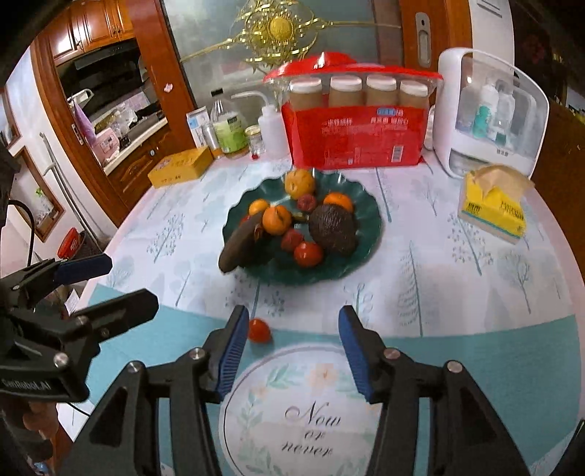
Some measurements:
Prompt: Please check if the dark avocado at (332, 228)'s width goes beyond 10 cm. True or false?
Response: false

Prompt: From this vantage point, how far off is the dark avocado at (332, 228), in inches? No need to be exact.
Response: 11

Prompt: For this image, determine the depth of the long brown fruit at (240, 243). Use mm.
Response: 280

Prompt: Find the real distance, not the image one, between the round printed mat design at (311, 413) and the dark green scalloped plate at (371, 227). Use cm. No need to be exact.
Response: 25

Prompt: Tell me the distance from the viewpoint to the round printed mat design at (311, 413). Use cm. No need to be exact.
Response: 19

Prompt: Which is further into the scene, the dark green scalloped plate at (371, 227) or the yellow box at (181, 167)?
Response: yellow box

